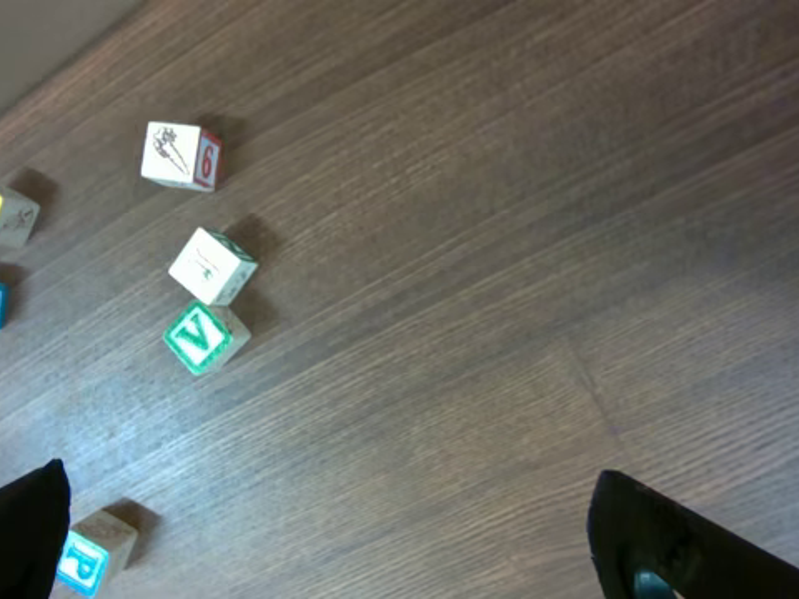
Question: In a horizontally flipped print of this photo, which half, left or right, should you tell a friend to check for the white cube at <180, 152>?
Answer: right

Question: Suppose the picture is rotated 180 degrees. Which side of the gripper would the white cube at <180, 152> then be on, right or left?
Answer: right

